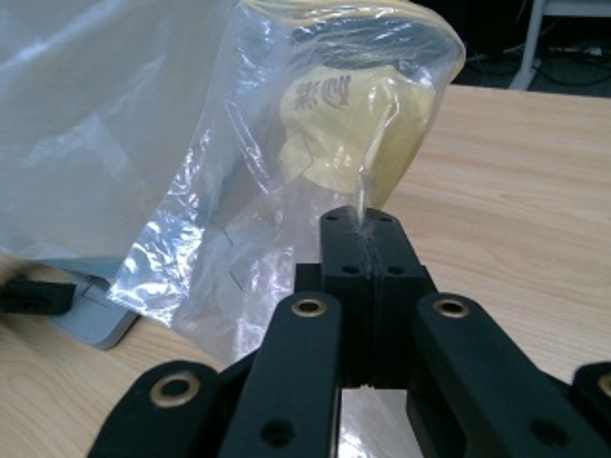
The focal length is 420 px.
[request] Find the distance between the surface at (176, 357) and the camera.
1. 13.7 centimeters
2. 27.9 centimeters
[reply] 2. 27.9 centimeters
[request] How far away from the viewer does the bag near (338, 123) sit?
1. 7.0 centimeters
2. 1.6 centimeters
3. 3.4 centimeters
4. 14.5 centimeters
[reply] 4. 14.5 centimeters
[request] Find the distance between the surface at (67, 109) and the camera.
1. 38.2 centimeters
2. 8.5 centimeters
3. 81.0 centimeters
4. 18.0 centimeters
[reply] 4. 18.0 centimeters
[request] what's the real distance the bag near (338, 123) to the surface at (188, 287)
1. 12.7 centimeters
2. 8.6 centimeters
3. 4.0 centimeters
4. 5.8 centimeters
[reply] 2. 8.6 centimeters
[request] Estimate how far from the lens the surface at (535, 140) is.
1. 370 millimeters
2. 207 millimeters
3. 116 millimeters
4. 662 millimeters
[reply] 1. 370 millimeters
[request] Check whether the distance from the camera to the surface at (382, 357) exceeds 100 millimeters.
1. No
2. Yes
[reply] 1. No
